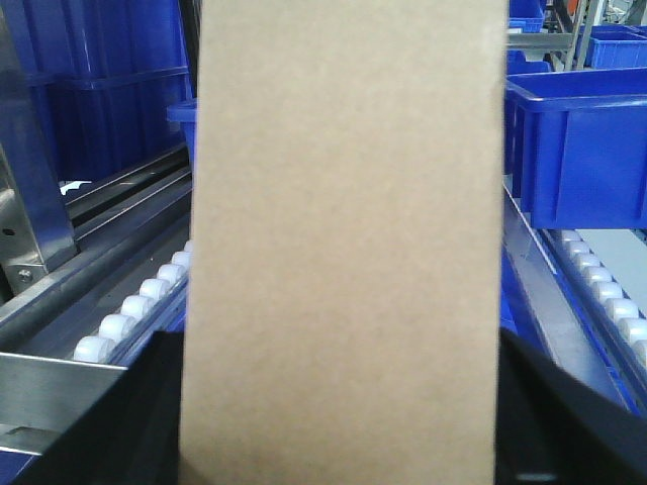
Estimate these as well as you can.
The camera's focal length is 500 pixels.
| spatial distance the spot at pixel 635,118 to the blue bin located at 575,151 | 6.7 cm |
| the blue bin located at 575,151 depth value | 58.8 cm |
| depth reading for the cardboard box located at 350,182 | 8.3 cm |
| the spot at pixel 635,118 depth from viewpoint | 55.5 cm |
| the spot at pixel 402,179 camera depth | 8.2 cm |
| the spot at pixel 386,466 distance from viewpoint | 8.4 cm |
